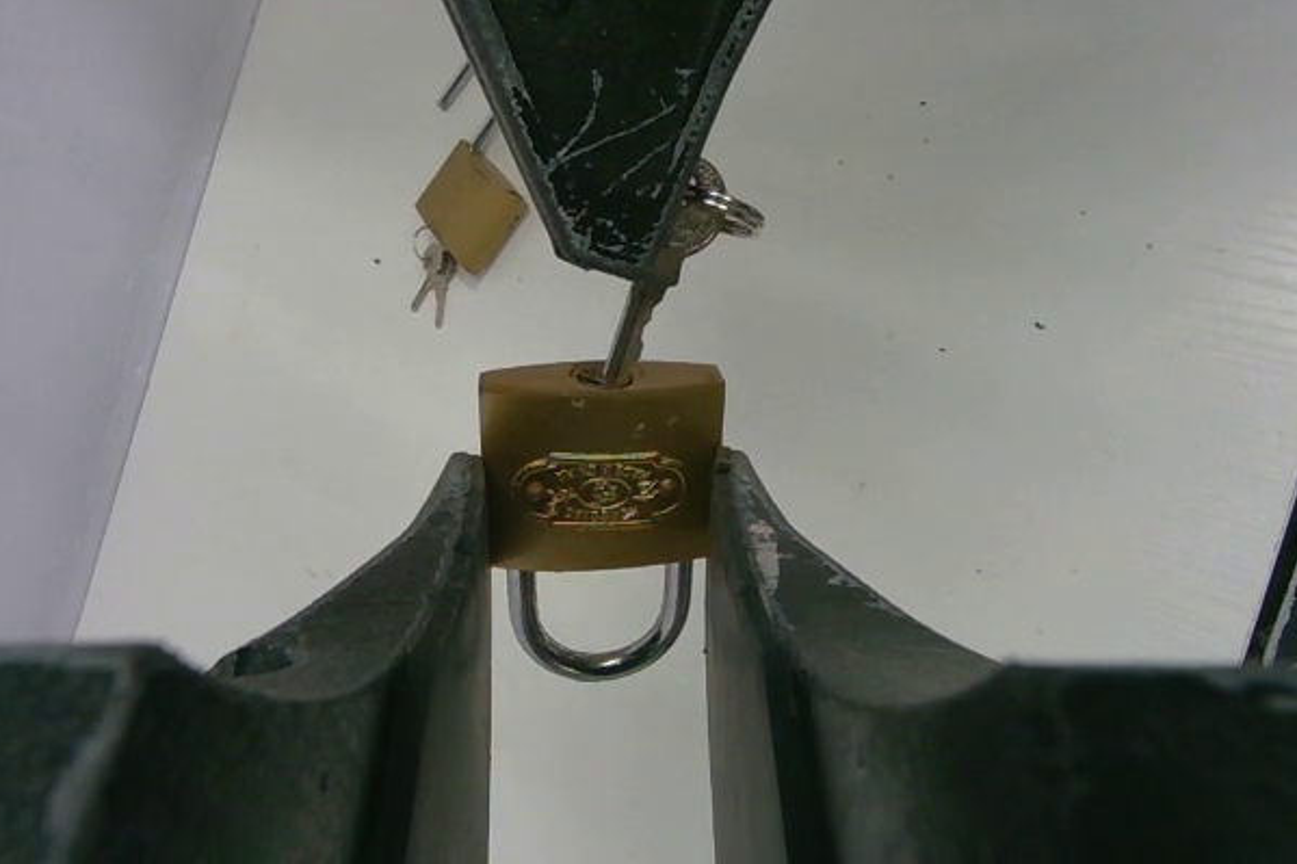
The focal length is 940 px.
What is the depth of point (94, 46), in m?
0.66
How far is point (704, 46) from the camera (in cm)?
11.4
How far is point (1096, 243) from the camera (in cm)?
35.9
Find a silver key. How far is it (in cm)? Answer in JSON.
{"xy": [436, 258], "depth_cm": 55.4}
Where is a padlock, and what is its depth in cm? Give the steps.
Location: (603, 453)
Edge pixels: (483, 466), (713, 466)
Apparent size = 713 - 483 = 230 px
True size: about 3.4 cm
Depth = focal length * true size / apparent size = 940 * 3.4 / 230 = 13.9 cm
